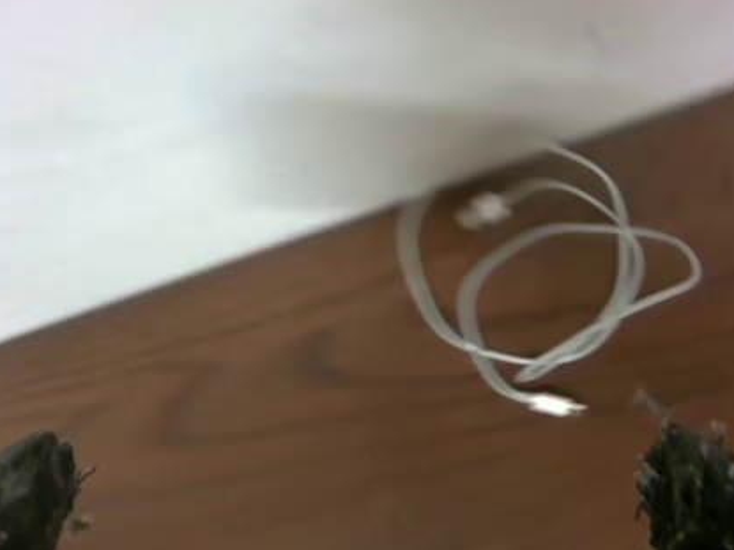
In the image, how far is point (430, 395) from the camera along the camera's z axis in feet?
1.050

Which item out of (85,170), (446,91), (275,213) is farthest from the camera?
(275,213)

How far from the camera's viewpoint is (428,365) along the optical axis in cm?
32.6

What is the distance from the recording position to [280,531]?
31.0cm

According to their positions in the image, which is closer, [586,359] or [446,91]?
[446,91]

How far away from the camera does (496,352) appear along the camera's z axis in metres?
0.320

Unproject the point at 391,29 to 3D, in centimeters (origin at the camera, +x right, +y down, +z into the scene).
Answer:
(1.0, -10.4, 24.3)

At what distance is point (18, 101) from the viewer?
0.722ft

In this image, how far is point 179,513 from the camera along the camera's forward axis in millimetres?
326

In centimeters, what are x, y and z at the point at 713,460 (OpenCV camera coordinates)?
(4.7, 2.5, 7.9)

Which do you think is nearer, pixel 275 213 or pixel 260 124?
pixel 260 124

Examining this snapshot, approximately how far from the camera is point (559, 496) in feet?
0.944

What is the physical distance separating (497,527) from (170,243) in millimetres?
237

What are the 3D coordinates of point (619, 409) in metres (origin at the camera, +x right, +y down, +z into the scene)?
(0.129, 0.069, 0.296)

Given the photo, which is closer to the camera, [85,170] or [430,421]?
[85,170]

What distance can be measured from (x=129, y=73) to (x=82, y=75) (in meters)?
0.018

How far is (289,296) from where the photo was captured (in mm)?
361

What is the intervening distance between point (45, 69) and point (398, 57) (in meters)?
0.145

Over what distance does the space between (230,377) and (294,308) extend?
5.8cm

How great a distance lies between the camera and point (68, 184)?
0.878 feet

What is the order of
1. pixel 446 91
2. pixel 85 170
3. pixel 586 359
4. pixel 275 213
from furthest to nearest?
1. pixel 275 213
2. pixel 586 359
3. pixel 446 91
4. pixel 85 170

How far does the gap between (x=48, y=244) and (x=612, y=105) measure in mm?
326

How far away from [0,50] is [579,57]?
256 millimetres
